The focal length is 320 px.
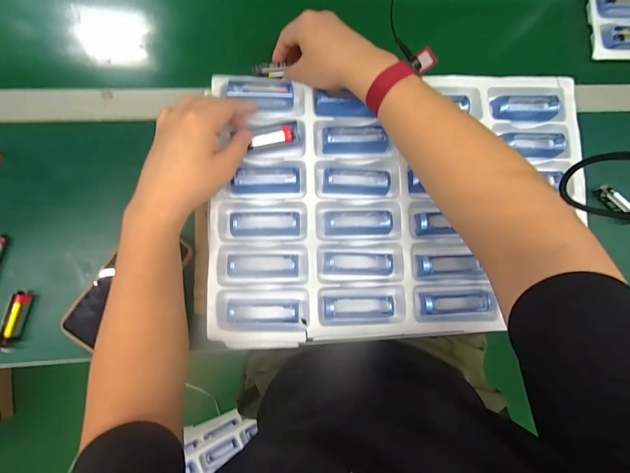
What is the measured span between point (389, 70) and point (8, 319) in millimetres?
497

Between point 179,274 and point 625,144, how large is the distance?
91.0cm

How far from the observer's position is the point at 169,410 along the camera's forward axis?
0.33 m

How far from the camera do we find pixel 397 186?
1.276ft

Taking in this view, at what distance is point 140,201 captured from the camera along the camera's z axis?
0.979ft

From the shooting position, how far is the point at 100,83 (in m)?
1.04

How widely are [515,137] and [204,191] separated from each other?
1.234 ft

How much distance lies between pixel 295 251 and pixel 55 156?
0.35m

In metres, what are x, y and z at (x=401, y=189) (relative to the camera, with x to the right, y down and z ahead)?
(0.104, -0.057, 0.386)

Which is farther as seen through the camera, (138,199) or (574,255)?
(138,199)

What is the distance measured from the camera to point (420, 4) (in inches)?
26.33

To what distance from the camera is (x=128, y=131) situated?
1.516 feet

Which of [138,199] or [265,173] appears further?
[265,173]

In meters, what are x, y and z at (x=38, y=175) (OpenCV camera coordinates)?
(-0.361, -0.079, 0.420)

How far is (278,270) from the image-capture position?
1.175 feet

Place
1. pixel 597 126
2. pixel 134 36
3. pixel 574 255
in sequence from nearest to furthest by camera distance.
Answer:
pixel 574 255
pixel 597 126
pixel 134 36

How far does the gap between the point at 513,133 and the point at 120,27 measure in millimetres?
1160

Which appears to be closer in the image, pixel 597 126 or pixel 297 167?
pixel 297 167

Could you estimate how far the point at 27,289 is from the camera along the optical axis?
0.39 m

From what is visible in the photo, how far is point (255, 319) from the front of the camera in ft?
1.15

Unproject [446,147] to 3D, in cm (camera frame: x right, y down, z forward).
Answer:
(11.7, -7.9, 28.6)

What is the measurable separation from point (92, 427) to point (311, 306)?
9.37 inches

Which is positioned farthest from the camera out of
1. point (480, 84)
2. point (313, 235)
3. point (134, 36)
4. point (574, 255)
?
point (134, 36)
